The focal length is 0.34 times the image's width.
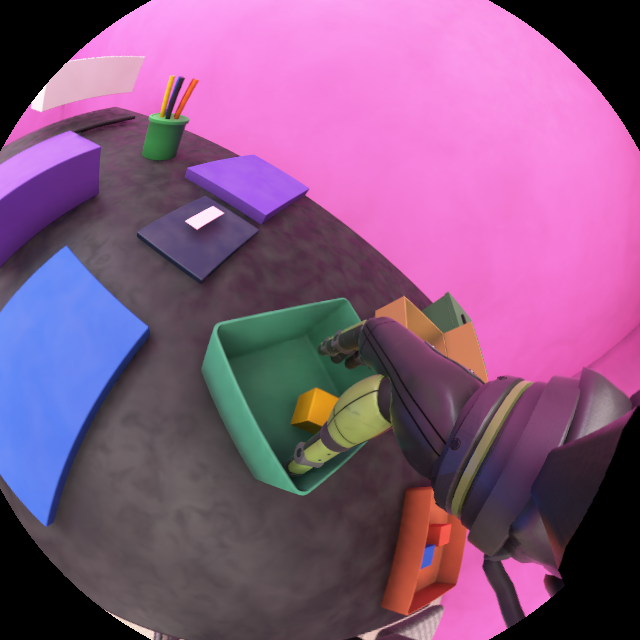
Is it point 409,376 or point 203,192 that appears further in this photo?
point 203,192

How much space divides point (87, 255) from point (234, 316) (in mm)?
226

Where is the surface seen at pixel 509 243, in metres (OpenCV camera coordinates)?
(0.836, -0.337, 0.662)

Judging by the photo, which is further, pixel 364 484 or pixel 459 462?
pixel 364 484

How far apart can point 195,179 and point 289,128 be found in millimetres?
555

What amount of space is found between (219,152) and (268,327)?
0.60 metres

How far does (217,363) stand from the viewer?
5.54 inches

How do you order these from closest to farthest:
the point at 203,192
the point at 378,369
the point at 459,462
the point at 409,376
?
the point at 459,462, the point at 409,376, the point at 378,369, the point at 203,192

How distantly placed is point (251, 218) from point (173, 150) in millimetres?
290

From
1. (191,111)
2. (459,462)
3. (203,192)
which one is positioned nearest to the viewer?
(459,462)

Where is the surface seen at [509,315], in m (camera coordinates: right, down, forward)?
(1.054, -0.025, 0.889)

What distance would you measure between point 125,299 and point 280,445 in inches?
9.14

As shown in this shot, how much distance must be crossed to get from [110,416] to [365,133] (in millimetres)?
950

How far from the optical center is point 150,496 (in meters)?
0.10

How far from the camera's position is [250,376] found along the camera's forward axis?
0.22m

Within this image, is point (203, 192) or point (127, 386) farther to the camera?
point (203, 192)

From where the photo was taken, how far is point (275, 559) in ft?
0.39

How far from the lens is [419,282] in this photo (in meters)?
0.94

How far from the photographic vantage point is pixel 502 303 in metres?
0.86

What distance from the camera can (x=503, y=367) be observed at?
115.3 centimetres

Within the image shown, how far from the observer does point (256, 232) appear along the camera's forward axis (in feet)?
1.11

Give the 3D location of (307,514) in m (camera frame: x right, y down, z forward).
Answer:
(-0.013, 0.207, 0.166)

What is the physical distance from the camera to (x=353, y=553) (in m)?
0.15
